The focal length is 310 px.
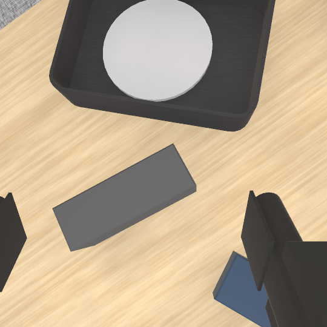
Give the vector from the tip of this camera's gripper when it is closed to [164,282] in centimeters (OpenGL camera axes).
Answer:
(1.2, -6.3, -9.8)

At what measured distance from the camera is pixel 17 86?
253 mm

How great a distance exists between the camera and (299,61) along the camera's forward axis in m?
0.231

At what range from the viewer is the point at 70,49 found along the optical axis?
23.5 cm

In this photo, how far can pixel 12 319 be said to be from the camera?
0.720ft

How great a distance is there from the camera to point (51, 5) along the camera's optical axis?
10.36 inches

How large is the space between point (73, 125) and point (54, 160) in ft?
0.103

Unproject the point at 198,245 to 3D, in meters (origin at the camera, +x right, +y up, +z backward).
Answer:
(0.025, -0.057, -0.215)

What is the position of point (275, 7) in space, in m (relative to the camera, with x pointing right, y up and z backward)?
(0.087, 0.121, -0.240)

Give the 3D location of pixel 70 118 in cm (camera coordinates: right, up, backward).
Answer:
(-7.4, 3.5, -24.2)

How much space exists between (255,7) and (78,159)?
0.179 m

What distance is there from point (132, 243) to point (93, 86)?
4.92 inches

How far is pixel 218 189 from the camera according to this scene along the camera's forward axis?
22.0cm

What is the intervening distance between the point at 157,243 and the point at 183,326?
0.188 feet

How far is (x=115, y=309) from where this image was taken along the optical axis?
213mm

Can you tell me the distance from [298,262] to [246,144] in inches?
6.00

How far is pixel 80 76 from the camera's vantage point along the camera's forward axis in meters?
0.245

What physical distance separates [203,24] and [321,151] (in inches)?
5.05

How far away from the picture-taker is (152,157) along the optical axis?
0.183 m
